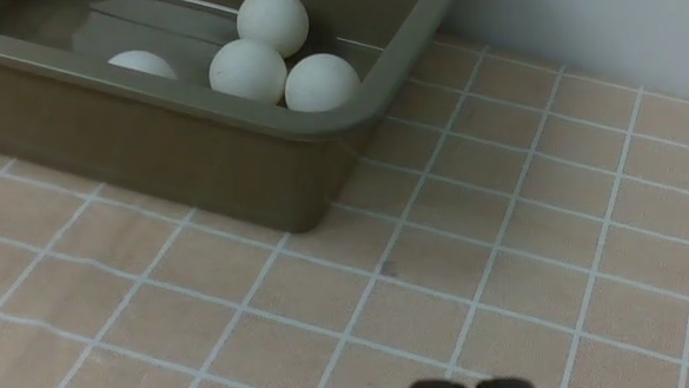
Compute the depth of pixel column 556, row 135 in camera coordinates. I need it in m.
0.576

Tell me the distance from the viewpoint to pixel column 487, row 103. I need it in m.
0.594

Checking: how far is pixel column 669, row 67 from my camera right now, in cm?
60.7

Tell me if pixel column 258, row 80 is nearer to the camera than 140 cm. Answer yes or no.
Yes

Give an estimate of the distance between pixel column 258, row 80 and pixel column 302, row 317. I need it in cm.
15.1

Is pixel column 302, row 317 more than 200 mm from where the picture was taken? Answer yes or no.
Yes

